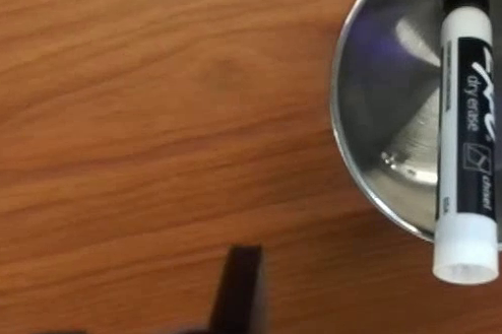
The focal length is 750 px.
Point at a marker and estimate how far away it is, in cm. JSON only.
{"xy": [464, 265], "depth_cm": 19.8}
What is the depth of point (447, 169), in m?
0.208
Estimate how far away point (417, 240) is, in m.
0.308
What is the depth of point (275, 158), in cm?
29.6
